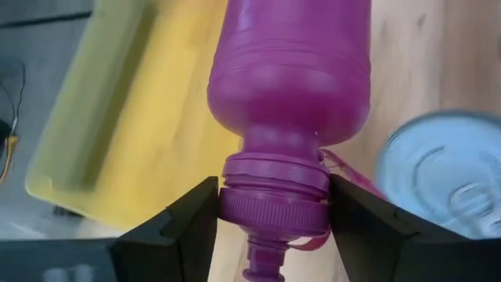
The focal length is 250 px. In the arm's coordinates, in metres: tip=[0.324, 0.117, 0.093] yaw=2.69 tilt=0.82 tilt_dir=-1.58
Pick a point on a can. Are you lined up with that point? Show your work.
Can: pixel (442, 180)
Where the gripper would land if it went straight down: (275, 187)
Error right in the picture ≈ 0.076 m
Error up in the picture ≈ 0.010 m
Picture right, in the arm's axes = (cos(yaw), sin(yaw)) = (cos(2.69), sin(2.69)) = (-0.900, 0.436)
Picture up, in the arm's axes = (-sin(yaw), cos(yaw)) = (-0.436, -0.900)
Move = error right * picture right + error up * picture up = 0.076 * (-0.900, 0.436) + 0.010 * (-0.436, -0.900) = (-0.073, 0.024) m
New position = tip + move = (0.324, 0.117) + (-0.073, 0.024) = (0.251, 0.141) m
Distance to move = sqrt((-0.073)^2 + 0.024^2) = 0.077 m
Lined up (within 0.02 m)? 0.077 >= 0.02, so no
